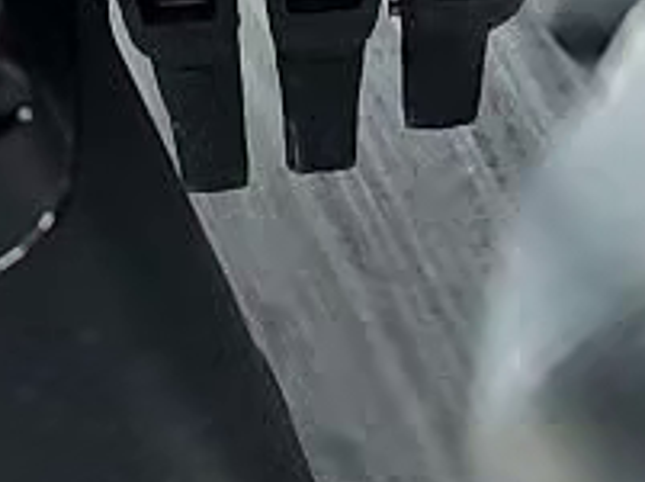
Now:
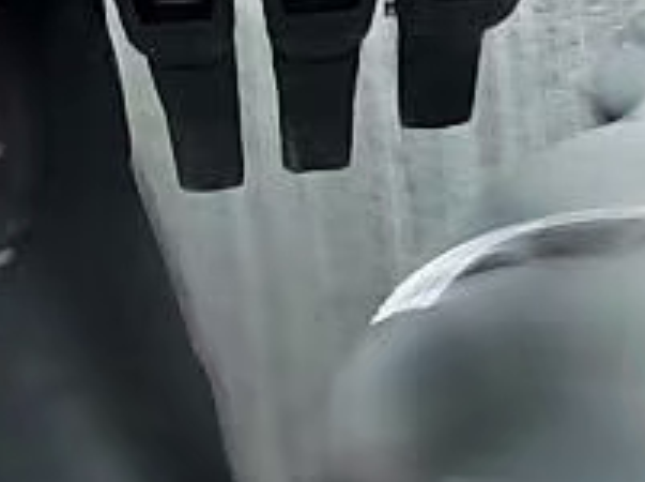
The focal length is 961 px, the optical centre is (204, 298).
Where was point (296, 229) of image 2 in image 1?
out of view
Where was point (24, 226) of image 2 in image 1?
on the gripper
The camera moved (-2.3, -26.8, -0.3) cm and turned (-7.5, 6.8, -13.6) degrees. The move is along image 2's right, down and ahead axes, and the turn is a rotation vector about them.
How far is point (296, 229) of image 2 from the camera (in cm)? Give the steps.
In image 1: out of view, so can't triangulate
Estimated depth: about 67.5 cm
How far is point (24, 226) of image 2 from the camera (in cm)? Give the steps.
In image 1: it moves with the camera, so can't triangulate
Estimated depth: about 5.8 cm
